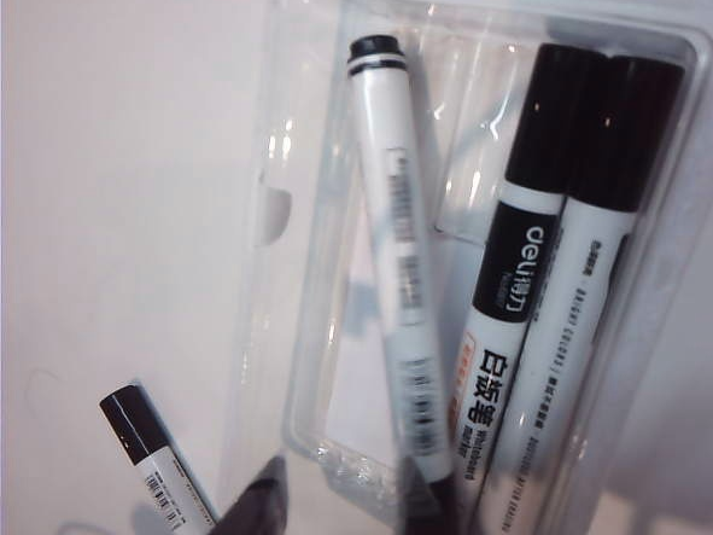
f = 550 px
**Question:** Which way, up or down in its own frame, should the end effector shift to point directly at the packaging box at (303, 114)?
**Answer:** up

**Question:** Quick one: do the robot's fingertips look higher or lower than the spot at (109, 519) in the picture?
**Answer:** higher

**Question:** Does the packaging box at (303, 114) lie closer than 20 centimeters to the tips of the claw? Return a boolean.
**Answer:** true

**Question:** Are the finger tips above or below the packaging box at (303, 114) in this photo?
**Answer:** below

